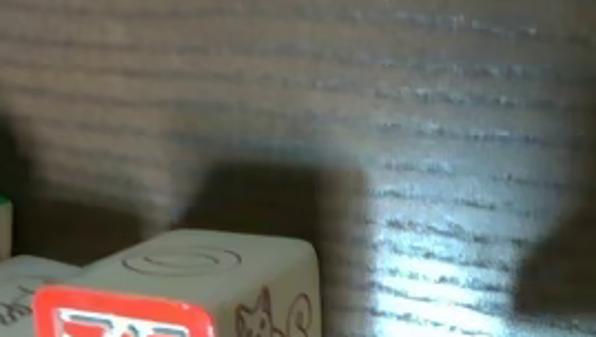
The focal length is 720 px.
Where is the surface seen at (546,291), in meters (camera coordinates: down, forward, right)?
(0.019, 0.104, 0.037)

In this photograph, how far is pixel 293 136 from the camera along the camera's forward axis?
0.12m

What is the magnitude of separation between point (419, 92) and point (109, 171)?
0.201ft

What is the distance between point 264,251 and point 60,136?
49 millimetres

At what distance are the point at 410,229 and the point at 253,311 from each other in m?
0.03

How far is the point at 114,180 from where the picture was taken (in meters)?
0.14

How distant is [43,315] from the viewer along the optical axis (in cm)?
11.0

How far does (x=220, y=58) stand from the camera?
0.12 metres

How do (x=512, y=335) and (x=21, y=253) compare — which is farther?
(x=21, y=253)

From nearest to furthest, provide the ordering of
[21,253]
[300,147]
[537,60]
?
[537,60]
[300,147]
[21,253]

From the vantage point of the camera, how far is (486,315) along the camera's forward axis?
10.9 centimetres

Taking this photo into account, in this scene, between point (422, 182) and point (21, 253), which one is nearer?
point (422, 182)

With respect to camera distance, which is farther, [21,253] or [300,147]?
[21,253]

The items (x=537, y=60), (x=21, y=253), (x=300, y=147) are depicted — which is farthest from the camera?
(x=21, y=253)

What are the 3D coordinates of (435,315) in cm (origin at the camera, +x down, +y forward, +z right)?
(2.4, 11.3, 2.2)

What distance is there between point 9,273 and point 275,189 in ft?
0.18

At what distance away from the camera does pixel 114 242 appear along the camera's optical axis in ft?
0.47

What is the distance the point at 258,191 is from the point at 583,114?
0.06m

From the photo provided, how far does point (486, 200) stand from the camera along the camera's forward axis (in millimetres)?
106

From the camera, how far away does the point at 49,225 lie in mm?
148

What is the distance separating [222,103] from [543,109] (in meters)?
0.05

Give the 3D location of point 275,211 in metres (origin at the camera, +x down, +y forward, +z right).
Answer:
(0.007, 0.124, -0.003)

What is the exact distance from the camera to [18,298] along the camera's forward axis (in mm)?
132
